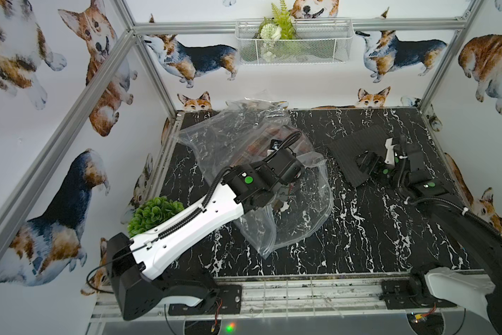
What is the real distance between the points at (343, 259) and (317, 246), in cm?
8.7
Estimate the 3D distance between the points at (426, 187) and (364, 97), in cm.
70.2
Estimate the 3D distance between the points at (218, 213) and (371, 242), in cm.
60.1
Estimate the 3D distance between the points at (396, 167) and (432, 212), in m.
0.136
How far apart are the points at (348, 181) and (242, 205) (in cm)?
59.4
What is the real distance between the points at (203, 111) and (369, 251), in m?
0.927
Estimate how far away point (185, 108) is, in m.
1.262
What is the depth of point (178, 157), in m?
1.079
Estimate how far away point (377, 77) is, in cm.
115.9
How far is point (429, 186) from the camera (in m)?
0.605
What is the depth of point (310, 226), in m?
0.893
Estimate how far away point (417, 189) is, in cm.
59.6
